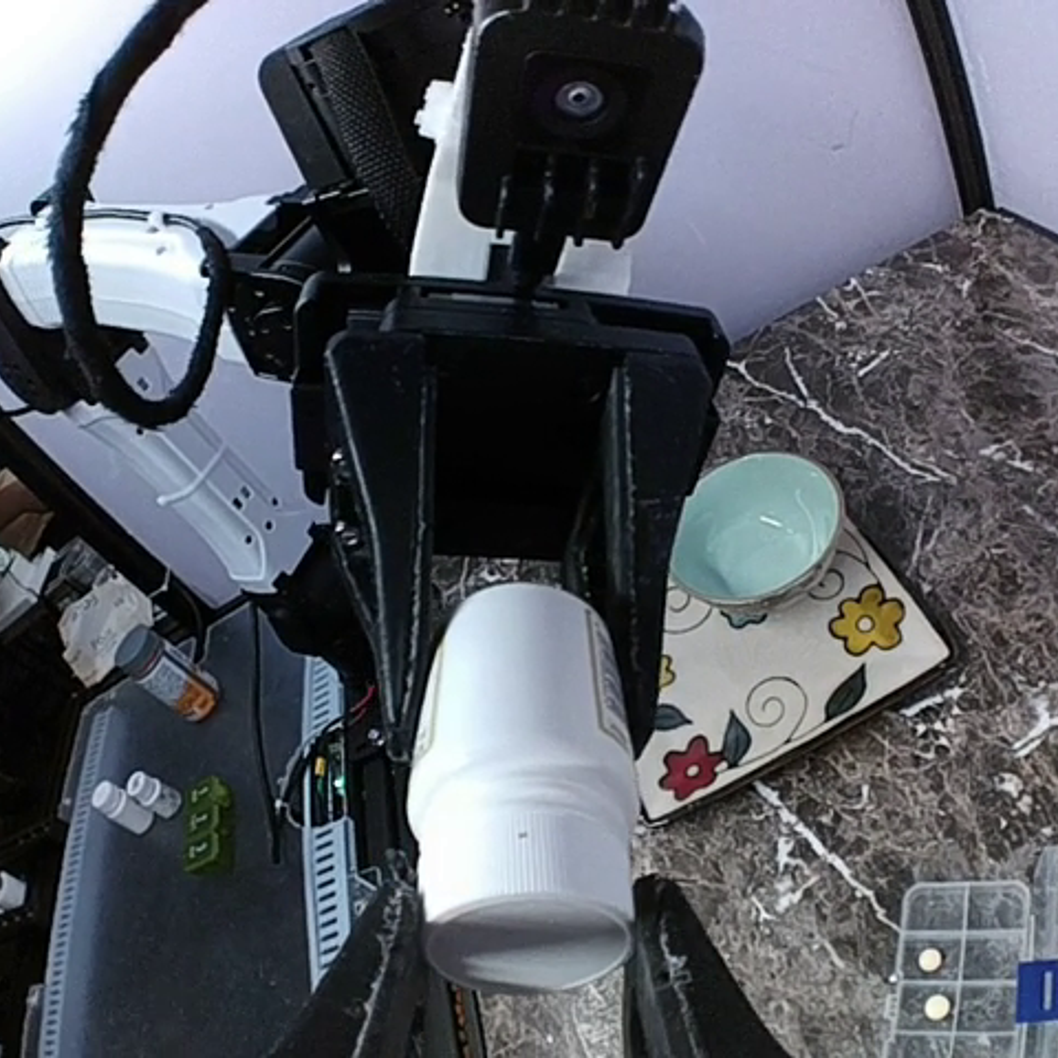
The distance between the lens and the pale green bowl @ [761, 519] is 47.9 centimetres.
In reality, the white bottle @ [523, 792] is 3.1 centimetres wide.
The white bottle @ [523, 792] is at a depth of 9.1 centimetres.
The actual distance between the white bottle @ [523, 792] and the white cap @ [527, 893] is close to 1.4 centimetres.
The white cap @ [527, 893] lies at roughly 8.0 centimetres from the camera.
